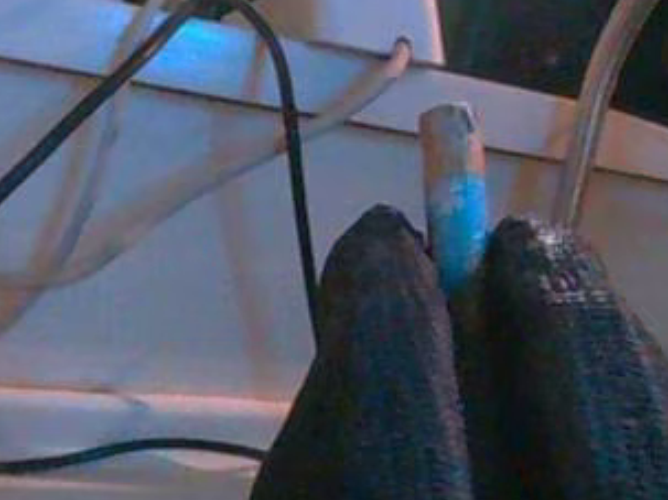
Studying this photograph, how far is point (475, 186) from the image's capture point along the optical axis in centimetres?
9.6

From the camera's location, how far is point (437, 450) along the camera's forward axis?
64 mm

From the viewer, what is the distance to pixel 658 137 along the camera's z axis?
51.6 centimetres

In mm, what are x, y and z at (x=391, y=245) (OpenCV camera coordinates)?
(6, 0, 90)

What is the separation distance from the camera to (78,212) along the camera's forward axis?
453 mm

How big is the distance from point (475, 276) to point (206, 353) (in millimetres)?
420

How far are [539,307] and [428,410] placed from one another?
15 millimetres

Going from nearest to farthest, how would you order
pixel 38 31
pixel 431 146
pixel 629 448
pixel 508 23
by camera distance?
pixel 629 448 < pixel 431 146 < pixel 38 31 < pixel 508 23

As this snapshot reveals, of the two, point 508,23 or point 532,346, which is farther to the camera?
point 508,23

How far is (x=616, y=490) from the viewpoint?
6.0cm

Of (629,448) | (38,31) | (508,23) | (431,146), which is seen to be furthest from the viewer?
(508,23)

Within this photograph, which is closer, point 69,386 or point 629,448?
point 629,448

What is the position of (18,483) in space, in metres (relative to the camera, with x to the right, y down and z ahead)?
(-0.152, 0.113, 0.446)

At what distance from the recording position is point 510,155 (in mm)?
509

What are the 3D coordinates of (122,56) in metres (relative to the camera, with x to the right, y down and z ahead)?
(-0.097, -0.089, 0.410)

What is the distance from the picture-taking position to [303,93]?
43.8 centimetres

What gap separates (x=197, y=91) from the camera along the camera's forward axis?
0.44 meters

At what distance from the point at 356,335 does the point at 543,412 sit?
0.054 ft

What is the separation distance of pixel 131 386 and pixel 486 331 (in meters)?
0.43

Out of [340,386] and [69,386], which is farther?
[69,386]

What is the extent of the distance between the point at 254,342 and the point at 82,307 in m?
0.09

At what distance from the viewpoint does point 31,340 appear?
0.47 metres
